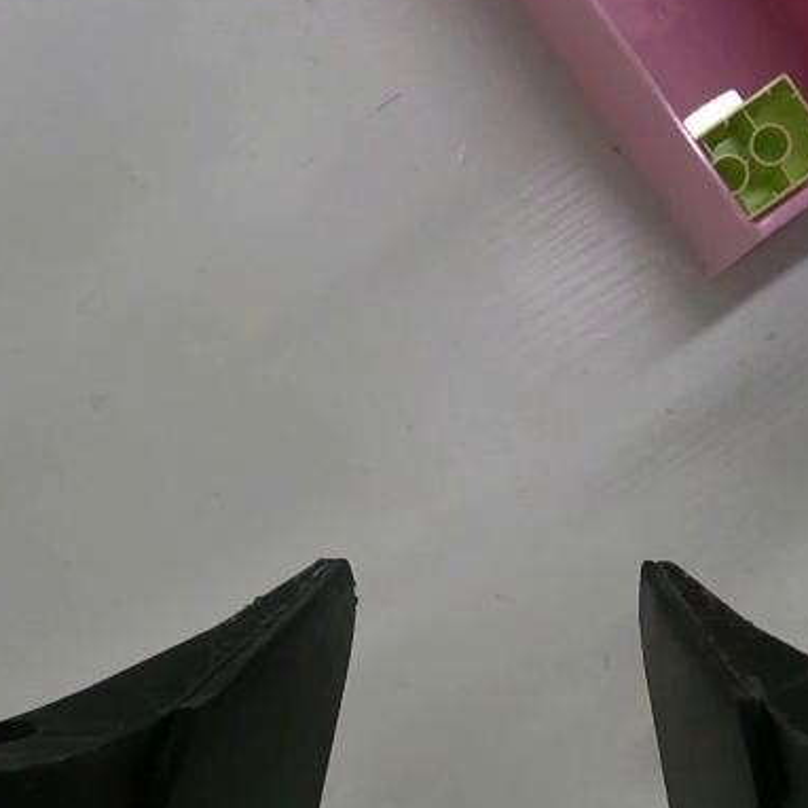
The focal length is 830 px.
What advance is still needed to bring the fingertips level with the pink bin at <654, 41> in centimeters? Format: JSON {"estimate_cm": 21.4}
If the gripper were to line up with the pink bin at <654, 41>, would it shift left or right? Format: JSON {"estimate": "right"}
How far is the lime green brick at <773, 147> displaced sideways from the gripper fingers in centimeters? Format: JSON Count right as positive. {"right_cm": 8.7}
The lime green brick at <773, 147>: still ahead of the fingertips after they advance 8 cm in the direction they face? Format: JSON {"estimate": true}
